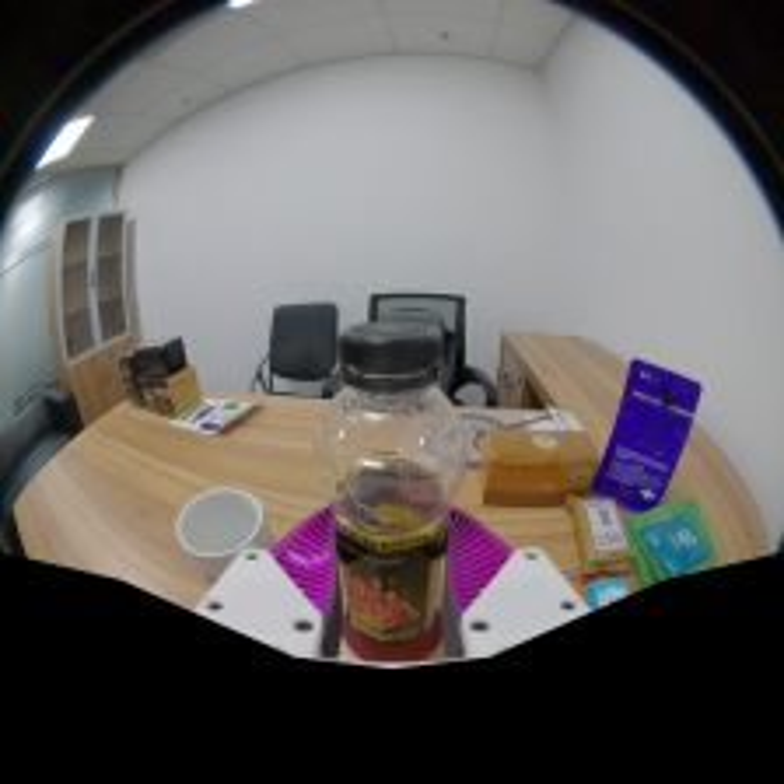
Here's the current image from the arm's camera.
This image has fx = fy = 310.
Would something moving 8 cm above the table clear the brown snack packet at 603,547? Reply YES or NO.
YES
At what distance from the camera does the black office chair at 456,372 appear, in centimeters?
127.1 cm from the camera.
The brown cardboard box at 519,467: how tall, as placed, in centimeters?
I'd say 7.8 cm.
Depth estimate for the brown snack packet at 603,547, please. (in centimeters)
Around 23.4 cm.
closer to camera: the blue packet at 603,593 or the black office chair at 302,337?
The blue packet is in front.
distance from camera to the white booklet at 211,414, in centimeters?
Looks like 58.0 cm.
